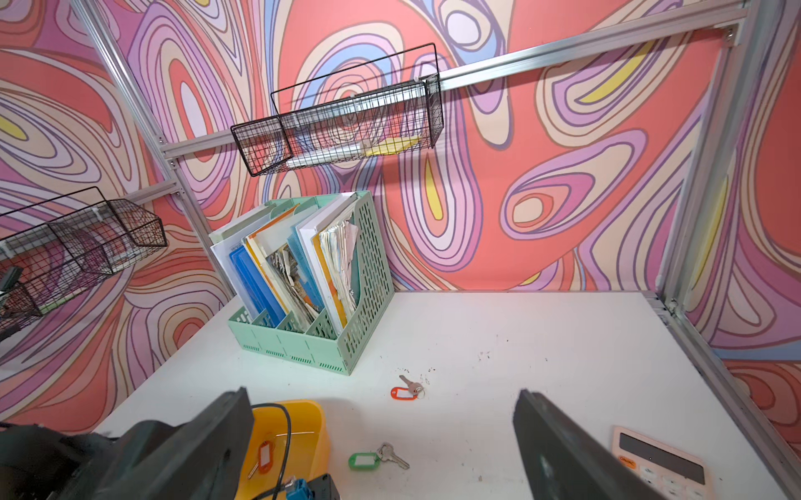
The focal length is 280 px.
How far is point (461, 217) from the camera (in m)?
0.648
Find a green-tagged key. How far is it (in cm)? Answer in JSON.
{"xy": [363, 461], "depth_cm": 42.8}
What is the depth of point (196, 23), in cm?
62.9
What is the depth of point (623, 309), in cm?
56.1
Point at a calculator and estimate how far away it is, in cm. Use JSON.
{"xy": [677, 474], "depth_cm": 33.0}
